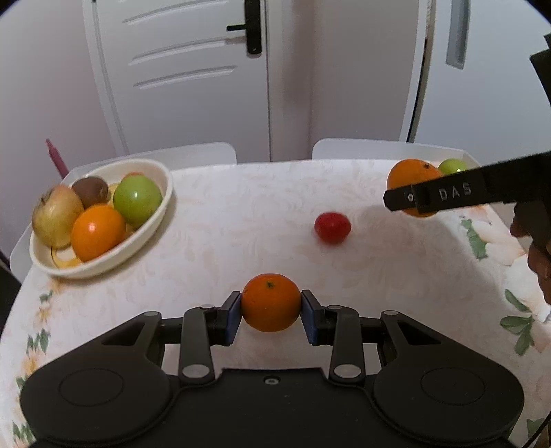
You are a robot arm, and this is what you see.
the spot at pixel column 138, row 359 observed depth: 61 millimetres
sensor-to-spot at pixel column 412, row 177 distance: 186 millimetres
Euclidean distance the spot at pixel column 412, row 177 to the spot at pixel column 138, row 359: 217 millimetres
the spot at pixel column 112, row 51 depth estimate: 770 millimetres
